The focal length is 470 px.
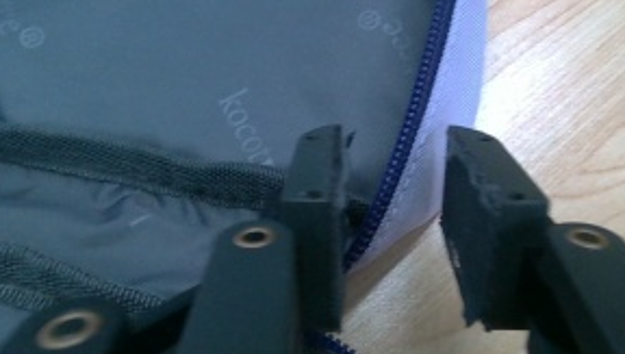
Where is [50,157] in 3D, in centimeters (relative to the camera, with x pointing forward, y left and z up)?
(13.2, 6.8, 0.5)

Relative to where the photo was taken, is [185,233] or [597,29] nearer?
[185,233]

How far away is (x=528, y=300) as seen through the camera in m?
0.076

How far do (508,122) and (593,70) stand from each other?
35 millimetres

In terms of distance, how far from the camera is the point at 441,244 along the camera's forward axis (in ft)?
0.402

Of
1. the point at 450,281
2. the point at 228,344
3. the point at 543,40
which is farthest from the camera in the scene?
the point at 543,40

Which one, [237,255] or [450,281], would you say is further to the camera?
[450,281]

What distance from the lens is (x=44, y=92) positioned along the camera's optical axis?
140 millimetres

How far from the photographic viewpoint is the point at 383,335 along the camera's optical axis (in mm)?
115

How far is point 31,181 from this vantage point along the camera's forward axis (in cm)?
13.3

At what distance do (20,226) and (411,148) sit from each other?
0.102m

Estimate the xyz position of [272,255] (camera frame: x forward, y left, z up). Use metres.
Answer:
(0.071, 0.006, -0.012)

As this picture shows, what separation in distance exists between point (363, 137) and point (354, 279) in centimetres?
3.7

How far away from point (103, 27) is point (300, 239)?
0.350 feet

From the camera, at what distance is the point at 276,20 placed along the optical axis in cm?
14.3

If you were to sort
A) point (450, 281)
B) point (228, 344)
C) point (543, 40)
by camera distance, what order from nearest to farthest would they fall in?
point (228, 344) < point (450, 281) < point (543, 40)

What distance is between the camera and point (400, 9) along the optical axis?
5.49 inches

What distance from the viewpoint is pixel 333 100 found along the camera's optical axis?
0.133 m

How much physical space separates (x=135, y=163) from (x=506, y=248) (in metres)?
0.096

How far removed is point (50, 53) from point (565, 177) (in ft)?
0.501

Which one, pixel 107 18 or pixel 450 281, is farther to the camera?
pixel 107 18

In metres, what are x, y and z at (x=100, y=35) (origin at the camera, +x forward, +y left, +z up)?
(0.146, 0.062, 0.042)

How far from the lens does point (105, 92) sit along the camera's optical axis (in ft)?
0.455
